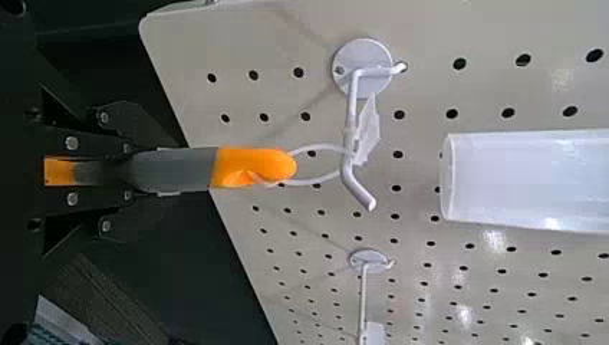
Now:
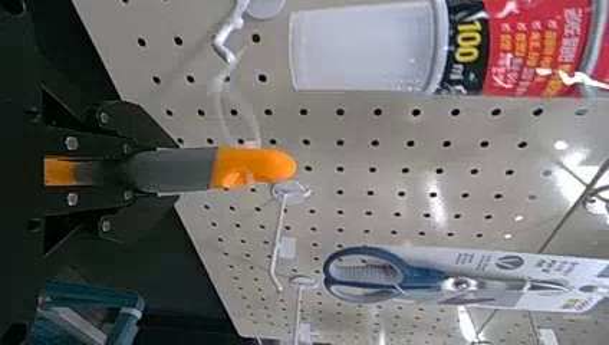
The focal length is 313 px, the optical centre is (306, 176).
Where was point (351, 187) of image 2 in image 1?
[440, 261]
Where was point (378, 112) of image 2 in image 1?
hidden
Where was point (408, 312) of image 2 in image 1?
out of view
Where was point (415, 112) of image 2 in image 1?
hidden
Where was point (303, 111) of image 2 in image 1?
[396, 187]
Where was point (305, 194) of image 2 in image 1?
[387, 266]
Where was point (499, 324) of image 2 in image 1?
out of view
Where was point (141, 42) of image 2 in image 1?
[225, 118]
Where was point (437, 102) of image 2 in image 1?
hidden
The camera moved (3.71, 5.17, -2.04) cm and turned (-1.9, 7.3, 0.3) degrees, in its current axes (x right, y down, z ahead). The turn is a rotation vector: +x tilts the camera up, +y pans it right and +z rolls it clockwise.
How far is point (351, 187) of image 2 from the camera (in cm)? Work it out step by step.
Same point in image 1: (440, 261)
Lens distortion: small
Without the rotation = (440, 261) rotated by (1.9, -7.3, -0.3) degrees = (395, 246)
Parallax in y = 246 − 187 = 59 px
Pixels from centre = 246 − 176 = 70 px
Depth = (focal length × move down − pixels from centre × move ahead) / parallax = (313 × 5.17 − 70 × (-2.04)) / 59 = (1618.21 − (-142.8)) / 59 = 1761.01 / 59 = 29.8 cm
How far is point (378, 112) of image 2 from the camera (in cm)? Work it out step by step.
Same point in image 1: hidden, so can't triangulate
Estimated depth ≈ 24.2 cm
